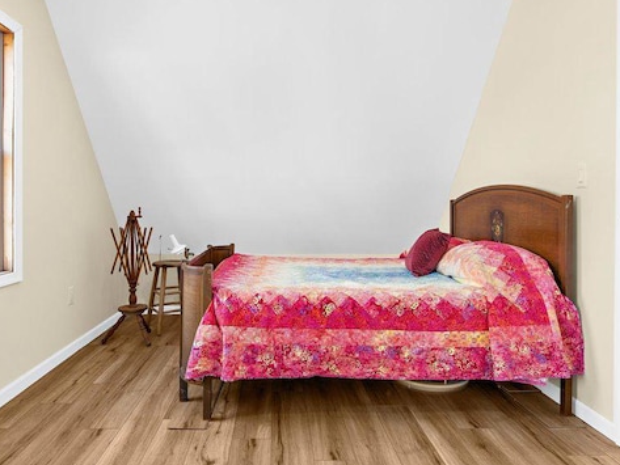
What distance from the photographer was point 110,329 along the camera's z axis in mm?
3690

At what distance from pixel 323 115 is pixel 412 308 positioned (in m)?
1.88

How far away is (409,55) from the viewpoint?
3414 mm

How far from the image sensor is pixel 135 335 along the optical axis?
3.90 metres

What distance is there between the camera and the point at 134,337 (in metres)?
3.86

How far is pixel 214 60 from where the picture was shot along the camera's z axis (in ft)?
10.9

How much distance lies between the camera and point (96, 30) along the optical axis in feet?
10.3

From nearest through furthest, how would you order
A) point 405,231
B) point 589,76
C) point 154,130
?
point 589,76
point 154,130
point 405,231

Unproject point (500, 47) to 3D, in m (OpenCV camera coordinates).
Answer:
(1.41, -1.38, 3.38)

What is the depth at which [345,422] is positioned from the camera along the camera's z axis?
2.43 metres

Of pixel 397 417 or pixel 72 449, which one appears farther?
pixel 397 417

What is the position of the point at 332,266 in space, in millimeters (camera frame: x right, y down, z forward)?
(170, 264, 3575)

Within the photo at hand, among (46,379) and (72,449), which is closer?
(72,449)

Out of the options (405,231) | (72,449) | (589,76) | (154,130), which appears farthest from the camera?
(405,231)

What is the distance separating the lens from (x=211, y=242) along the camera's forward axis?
4664 millimetres

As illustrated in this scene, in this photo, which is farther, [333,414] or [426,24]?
[426,24]

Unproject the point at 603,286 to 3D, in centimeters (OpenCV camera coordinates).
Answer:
(146, 26, 237)

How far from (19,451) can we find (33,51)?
7.80 ft

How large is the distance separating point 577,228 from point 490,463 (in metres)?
1.31

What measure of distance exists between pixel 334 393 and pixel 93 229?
2478 millimetres

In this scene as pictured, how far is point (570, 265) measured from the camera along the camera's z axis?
2550 mm

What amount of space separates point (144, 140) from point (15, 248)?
4.89 feet

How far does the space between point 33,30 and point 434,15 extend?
276cm
